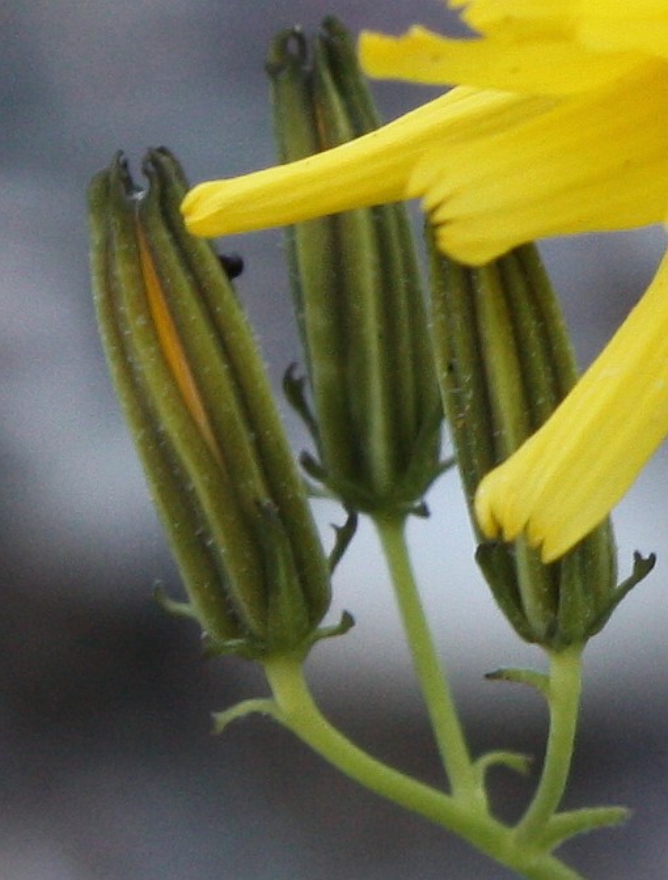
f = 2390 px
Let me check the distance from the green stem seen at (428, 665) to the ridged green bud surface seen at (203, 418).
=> 0.8 centimetres
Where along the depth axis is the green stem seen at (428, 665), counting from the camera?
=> 5.2 centimetres
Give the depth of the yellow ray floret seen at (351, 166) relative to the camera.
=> 4.3 centimetres
